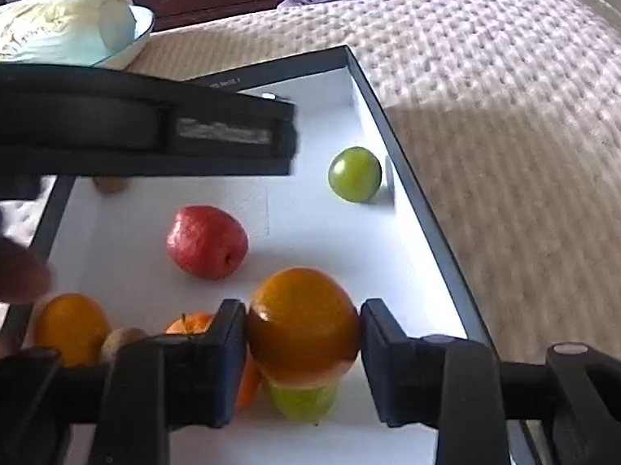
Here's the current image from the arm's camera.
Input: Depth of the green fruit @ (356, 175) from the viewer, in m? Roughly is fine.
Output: 0.30
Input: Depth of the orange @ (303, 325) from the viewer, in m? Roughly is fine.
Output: 0.13
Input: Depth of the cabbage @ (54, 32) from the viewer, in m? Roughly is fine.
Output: 0.48
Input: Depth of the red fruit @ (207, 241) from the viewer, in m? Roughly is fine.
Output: 0.26
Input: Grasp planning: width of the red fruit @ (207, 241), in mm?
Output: 35
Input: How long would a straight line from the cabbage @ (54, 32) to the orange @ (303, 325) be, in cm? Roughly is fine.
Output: 44
